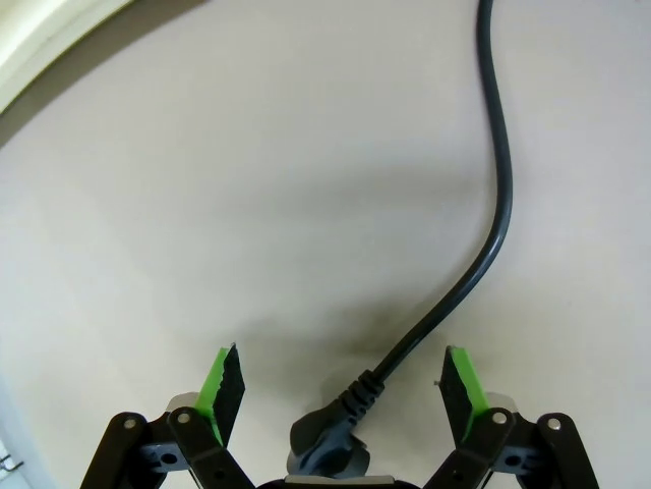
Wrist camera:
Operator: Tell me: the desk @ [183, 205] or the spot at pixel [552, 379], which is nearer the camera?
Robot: The spot at pixel [552, 379] is nearer.
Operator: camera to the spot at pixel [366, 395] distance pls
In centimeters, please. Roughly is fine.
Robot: Approximately 16 centimeters.
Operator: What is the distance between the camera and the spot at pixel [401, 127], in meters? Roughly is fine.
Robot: Looks like 0.15 meters.
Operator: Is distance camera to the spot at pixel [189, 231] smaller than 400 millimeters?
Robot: Yes
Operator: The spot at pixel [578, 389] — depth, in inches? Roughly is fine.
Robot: The camera is 6 inches from the spot at pixel [578, 389].
